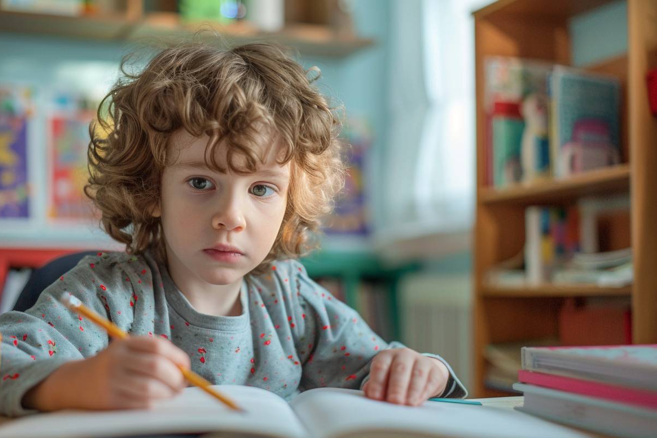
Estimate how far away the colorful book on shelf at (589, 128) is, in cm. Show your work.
Opposite edges: (563, 66), (563, 177)
True size: about 27.3 cm
Size in pixels = 177 - 66 = 111 px
Focal length: about 710 px
Depth = focal length * true size / size in pixels = 710 * 27.3 / 111 = 174.6 cm
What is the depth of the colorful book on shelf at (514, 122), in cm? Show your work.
Opposite edges: (516, 57), (516, 183)
True size: about 34.3 cm
Size in pixels = 183 - 57 = 126 px
Depth = focal length * true size / size in pixels = 710 * 34.3 / 126 = 193.3 cm
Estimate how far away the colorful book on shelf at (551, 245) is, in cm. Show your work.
Opposite edges: (546, 206), (546, 282)
True size: about 19.5 cm
Size in pixels = 282 - 206 = 76 px
Depth = focal length * true size / size in pixels = 710 * 19.5 / 76 = 182.2 cm
